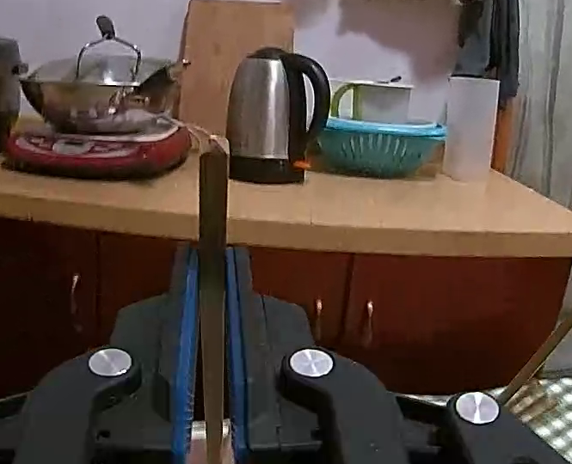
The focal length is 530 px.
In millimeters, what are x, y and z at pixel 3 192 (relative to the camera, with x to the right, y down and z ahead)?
(-425, -47, 721)

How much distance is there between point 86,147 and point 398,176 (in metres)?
0.60

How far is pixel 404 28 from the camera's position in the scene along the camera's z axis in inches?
46.78

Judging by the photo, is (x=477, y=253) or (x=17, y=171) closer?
(x=477, y=253)

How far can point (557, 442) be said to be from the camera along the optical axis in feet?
1.80

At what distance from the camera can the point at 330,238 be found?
2.382ft

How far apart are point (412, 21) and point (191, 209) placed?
30.75 inches

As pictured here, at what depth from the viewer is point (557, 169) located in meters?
1.56

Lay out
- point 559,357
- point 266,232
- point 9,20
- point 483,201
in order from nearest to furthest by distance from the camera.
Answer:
point 266,232, point 483,201, point 9,20, point 559,357

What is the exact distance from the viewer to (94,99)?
2.808ft

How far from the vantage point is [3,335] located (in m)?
0.80

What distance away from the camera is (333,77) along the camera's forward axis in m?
1.22

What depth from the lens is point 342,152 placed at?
3.389 feet

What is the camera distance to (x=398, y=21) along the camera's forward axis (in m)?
1.18

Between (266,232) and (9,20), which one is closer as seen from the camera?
(266,232)

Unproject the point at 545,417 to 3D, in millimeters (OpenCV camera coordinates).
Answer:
(338, 251, 601)

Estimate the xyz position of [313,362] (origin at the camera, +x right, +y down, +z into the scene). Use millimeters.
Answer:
(5, 21, 83)

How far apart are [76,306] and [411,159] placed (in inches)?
26.35

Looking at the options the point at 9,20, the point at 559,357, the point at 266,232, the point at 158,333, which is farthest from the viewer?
the point at 559,357

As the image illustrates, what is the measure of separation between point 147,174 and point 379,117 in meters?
0.48

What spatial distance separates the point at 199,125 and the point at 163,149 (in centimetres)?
28.1

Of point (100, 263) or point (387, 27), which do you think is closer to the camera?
point (100, 263)

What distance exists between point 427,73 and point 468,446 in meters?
1.26
